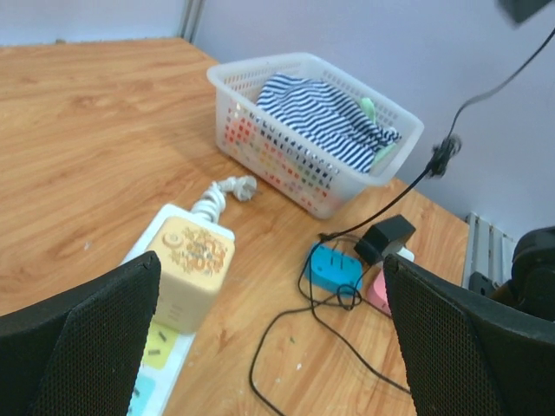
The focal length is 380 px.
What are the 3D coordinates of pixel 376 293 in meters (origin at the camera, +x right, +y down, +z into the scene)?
(0.111, 0.096, 0.421)

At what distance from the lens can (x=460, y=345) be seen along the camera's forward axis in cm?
8.8

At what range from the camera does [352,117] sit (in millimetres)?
689

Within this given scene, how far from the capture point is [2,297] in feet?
0.891

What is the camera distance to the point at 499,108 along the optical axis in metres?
0.649

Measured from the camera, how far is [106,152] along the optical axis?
17.27 inches

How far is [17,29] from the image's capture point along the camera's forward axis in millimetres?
548

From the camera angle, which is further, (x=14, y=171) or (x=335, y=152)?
(x=335, y=152)

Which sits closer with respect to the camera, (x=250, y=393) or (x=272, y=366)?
(x=250, y=393)

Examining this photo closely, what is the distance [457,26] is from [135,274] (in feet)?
2.279

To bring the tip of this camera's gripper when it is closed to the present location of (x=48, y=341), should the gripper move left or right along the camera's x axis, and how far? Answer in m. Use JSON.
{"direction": "left", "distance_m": 0.044}

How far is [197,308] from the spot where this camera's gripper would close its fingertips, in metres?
0.126

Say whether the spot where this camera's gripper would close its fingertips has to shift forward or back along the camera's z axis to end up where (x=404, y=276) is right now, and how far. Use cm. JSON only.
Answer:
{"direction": "back", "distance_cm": 2.4}

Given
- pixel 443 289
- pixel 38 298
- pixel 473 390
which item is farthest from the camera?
pixel 38 298

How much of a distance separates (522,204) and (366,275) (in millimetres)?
428

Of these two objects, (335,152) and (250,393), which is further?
(335,152)

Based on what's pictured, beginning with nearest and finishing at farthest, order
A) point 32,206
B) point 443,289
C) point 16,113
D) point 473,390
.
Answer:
point 473,390, point 443,289, point 32,206, point 16,113

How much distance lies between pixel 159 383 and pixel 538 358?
236mm

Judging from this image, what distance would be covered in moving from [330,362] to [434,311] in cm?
27.1

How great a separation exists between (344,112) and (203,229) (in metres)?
0.497

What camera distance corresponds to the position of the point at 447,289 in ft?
0.333

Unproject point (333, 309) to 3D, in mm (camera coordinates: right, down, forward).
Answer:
(59, 108, 398)

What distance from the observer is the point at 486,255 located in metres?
0.632

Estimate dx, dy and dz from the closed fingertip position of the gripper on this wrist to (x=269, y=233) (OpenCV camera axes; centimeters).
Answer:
(-0.7, 1.1, 29.9)

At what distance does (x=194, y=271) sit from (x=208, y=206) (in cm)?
15.3

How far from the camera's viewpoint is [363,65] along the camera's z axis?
28.23 inches

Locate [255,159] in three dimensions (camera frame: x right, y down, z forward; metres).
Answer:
(-0.030, -0.065, 0.502)
